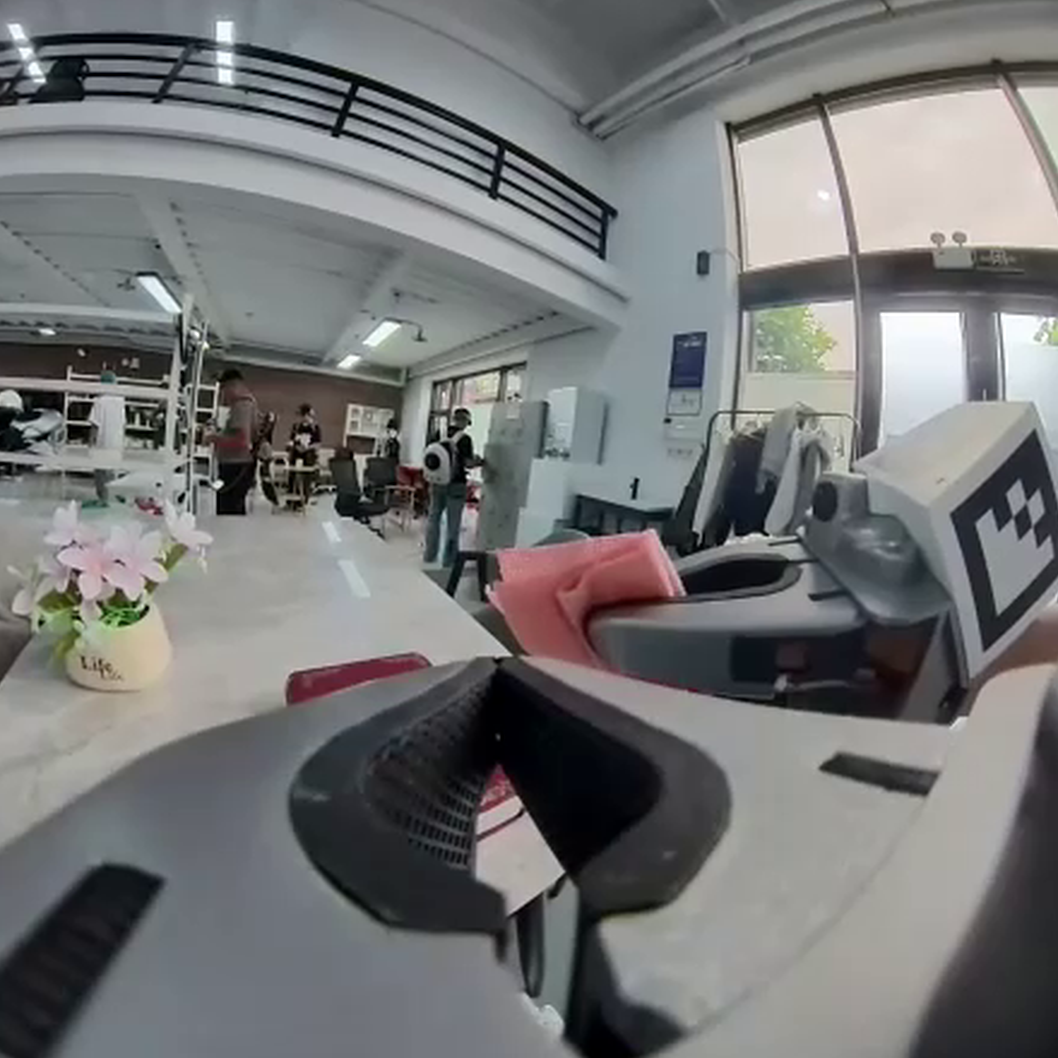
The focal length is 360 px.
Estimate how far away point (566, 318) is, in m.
3.59
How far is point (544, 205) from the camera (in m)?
2.80
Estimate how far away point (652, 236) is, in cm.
280.0
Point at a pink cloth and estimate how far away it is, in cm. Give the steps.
Pixel: (547, 595)
Opposite edges: (505, 615), (684, 590)
Apparent size = sqrt((684 - 505)^2 + (615 - 590)^2) = 181 px
Actual size ≈ 8.0 cm
Distance from the camera = focal length * actual size / apparent size = 360 * 8.0 / 181 = 15.9 cm
